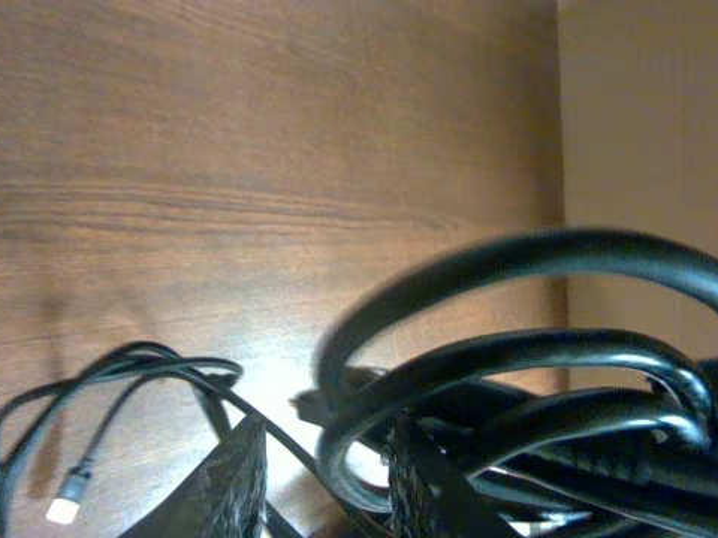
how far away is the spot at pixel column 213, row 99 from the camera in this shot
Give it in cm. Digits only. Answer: 40
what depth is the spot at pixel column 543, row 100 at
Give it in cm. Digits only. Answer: 87
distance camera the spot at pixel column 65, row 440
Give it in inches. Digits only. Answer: 13
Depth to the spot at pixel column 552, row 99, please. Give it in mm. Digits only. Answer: 896
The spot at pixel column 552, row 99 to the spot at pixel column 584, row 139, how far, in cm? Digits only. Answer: 10
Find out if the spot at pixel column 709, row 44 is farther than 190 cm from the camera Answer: no
